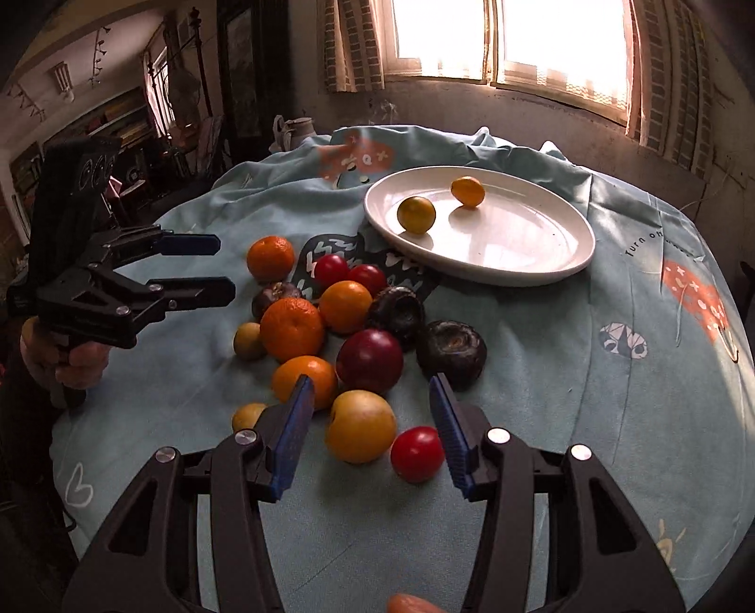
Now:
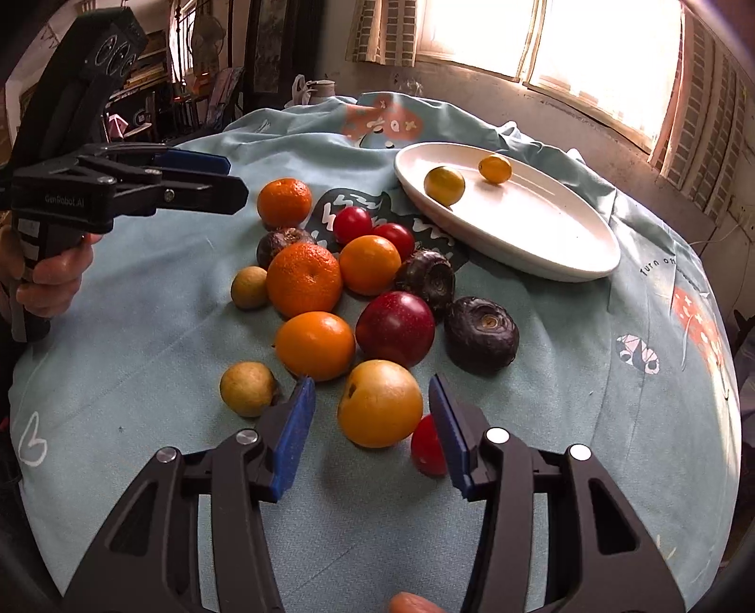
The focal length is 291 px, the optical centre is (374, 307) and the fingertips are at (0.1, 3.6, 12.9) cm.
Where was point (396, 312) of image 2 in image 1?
[367, 348]
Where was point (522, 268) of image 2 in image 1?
[491, 282]
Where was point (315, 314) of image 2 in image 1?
[300, 359]
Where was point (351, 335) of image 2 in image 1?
[332, 371]
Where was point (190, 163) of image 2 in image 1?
[185, 245]
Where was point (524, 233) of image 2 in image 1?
[493, 247]
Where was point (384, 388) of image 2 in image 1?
[361, 413]
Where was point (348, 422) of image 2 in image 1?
[334, 443]
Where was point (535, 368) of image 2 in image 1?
[504, 377]
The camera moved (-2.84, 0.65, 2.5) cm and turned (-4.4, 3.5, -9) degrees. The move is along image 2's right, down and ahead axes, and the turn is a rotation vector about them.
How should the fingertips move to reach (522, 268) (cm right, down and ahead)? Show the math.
Match in image 1: (491, 282)
Lens distortion: too large to triangulate
Estimated depth ~ 18.8 cm
Right of the camera ~ 10.7 cm
Down from the camera ~ -2.8 cm
From the fingertips = (right, down, depth) - fingertips = (10.7, -2.8, 18.8) - (0.1, 3.6, 12.9) = (10.6, -6.4, 5.9) cm
Is that point where the fingertips would close? no
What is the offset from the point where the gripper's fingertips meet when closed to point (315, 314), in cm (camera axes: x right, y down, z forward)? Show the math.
Match in image 1: (300, 359)
Lens distortion: small
Corrected for the turn = (300, 359) rotated by (4.4, -3.5, 9) degrees = (276, 323)
Shift in x = 276 - 315 = -39 px
Pixels from centre = 276 - 374 = -98 px
Depth = (focal length * move right - pixels from centre * move ahead) / shift = (291 * (-2.84) - (-98) * 2.5) / (-39) = (-826.44 - (-245)) / (-39) = -581.44 / (-39) = 14.9 cm
Right of the camera = (x - centre x) * depth / focal length = (315 - 374) * 14.9 / 291 = -3.0 cm
Down from the camera = (y - centre y) * depth / focal length = (314 - 307) * 14.9 / 291 = 0.4 cm
From the fingertips = (right, down, depth) - fingertips = (-3.0, 0.4, 14.9) - (0.1, 3.6, 12.9) = (-3.1, -3.2, 2.0) cm
Is that point where the fingertips would close? no
